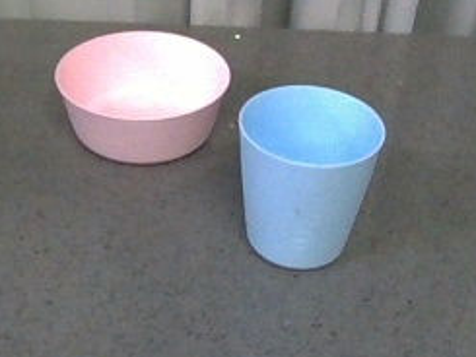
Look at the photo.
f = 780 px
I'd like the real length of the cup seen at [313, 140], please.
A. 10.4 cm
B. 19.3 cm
A. 10.4 cm
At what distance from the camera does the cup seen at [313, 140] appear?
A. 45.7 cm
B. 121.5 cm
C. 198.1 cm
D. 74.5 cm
A. 45.7 cm
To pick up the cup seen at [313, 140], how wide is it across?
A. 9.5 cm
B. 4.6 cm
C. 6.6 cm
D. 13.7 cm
C. 6.6 cm
